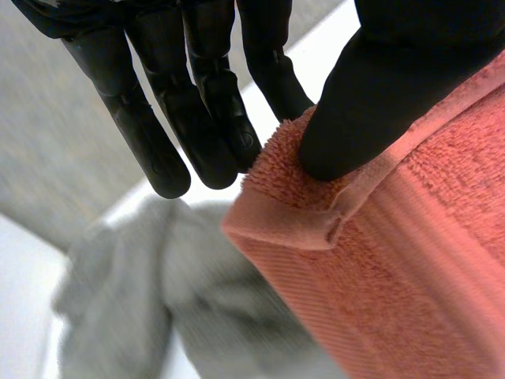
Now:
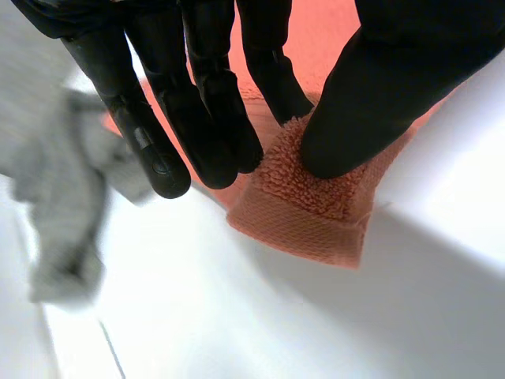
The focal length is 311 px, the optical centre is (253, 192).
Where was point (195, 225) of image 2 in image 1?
out of view
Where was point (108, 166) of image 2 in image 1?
[184, 309]
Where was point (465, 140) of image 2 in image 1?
out of view
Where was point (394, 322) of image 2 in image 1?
out of view
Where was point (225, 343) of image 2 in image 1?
out of view
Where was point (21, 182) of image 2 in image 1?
[69, 289]
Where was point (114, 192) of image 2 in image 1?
[179, 353]
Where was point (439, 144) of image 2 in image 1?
out of view
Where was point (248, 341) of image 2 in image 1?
out of view
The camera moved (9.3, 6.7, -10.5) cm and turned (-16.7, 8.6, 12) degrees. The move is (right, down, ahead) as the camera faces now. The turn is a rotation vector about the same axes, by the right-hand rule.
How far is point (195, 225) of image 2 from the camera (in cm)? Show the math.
Match in image 1: out of view, so can't triangulate
Estimated depth ≈ 28.6 cm
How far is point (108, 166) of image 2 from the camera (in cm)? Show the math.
Match in image 1: (184, 309)
Lens distortion: small
With the camera's turn undone = (184, 309) rotated by (16.7, -8.6, -12) degrees = (156, 232)
Shift in y = 232 - 166 = 66 px
Pixels from centre = 232 - 192 = 40 px
Depth = (focal length * move down - pixels from centre * move ahead) / shift = (311 * 6.7 - 40 * (-10.5)) / 66 = (2083.7 - (-420)) / 66 = 2503.7 / 66 = 37.9 cm
